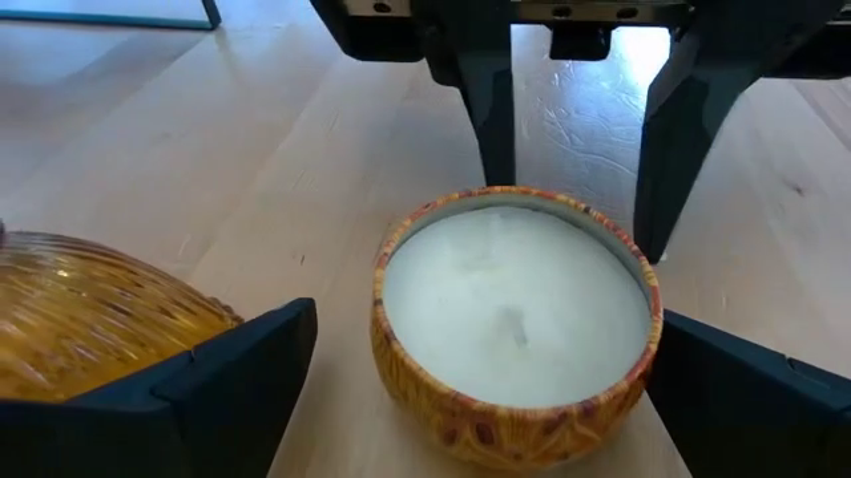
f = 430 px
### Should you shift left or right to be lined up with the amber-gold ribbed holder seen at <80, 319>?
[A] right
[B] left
B

